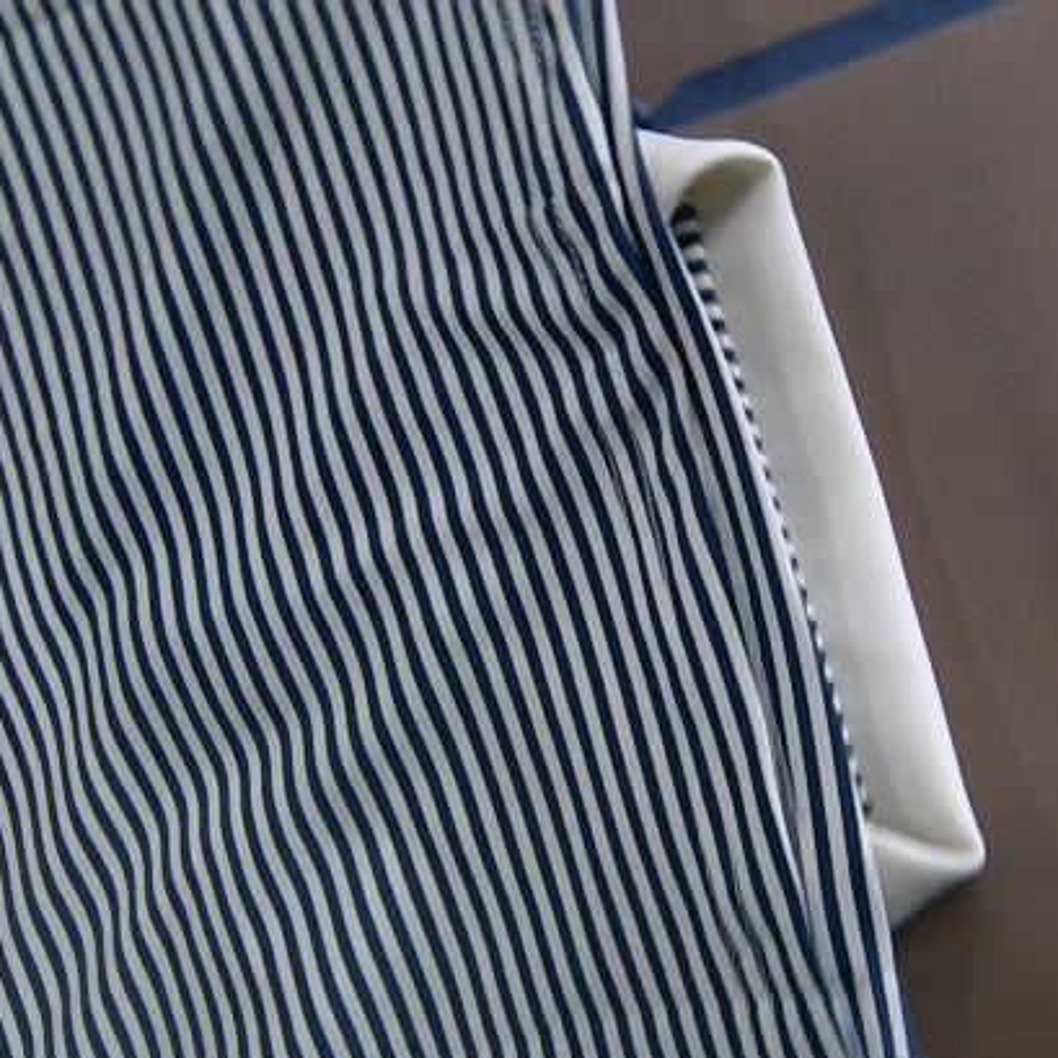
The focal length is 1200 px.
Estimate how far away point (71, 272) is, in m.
0.274
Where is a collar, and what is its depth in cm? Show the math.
Position in the image: (823, 518)
Opposite edges: (706, 139), (947, 888)
Size in the image = sqrt((947 - 706)^2 + (888 - 139)^2) = 787 px
True size ≈ 16.2 cm
Distance from the camera = focal length * true size / size in the image = 1200 * 16.2 / 787 = 24.7 cm
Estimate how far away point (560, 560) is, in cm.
25.4
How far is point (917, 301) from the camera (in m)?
0.250
